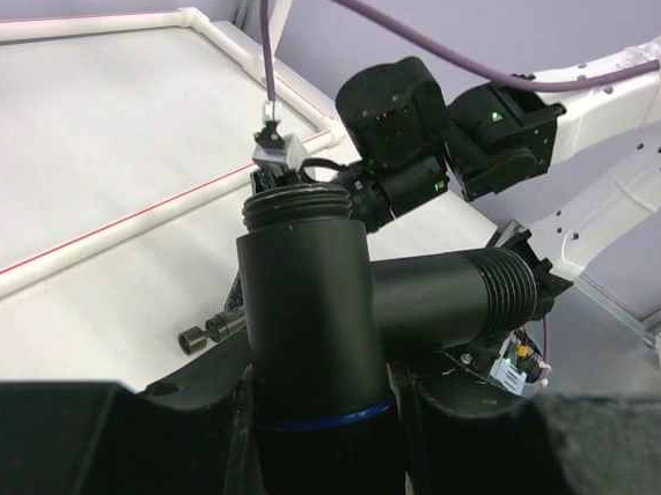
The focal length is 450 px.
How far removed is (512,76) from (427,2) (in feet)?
1.723

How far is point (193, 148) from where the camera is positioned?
25.47 inches

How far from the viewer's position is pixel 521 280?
10.0 cm

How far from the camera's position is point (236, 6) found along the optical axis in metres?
0.986

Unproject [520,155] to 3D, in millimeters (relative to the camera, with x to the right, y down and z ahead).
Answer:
(140, -68, 332)

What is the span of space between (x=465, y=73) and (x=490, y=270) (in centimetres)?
78.7

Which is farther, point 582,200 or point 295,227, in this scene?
point 582,200

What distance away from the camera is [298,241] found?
0.239ft

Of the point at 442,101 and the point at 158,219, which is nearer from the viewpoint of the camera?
the point at 442,101

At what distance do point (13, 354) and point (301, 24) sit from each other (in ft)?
2.667

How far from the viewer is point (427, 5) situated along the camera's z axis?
78.1cm

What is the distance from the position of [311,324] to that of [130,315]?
0.422m

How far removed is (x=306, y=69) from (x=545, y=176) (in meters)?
0.532

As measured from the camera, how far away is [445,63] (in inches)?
31.70

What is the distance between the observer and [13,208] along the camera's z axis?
1.540 feet

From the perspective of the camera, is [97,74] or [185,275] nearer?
[185,275]

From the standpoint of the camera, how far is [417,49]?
2.697 feet

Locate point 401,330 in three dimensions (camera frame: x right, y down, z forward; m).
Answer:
(0.013, 0.015, 0.084)

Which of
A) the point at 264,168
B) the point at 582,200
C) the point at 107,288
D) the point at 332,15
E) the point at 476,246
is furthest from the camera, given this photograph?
the point at 332,15

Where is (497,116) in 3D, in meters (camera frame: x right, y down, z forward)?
(0.125, -0.098, 0.338)

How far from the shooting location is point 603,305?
2.591ft

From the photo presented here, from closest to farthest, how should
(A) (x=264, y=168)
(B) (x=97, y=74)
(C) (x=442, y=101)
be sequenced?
(C) (x=442, y=101), (A) (x=264, y=168), (B) (x=97, y=74)

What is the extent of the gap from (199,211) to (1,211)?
207 mm
